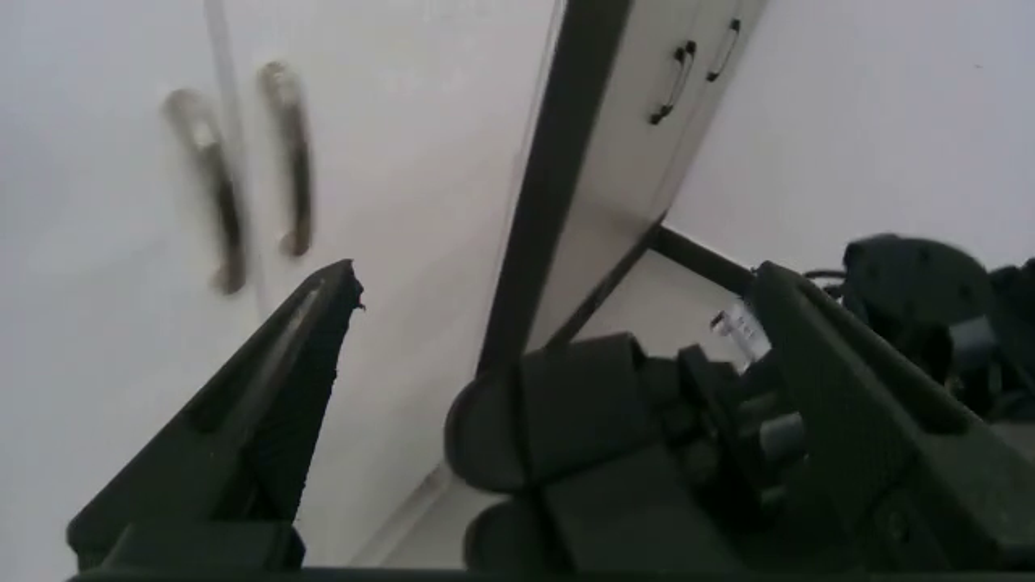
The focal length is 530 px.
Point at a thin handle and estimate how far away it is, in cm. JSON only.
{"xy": [191, 115], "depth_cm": 22.5}
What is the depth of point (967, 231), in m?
0.993
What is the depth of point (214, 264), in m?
0.259
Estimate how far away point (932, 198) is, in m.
0.996
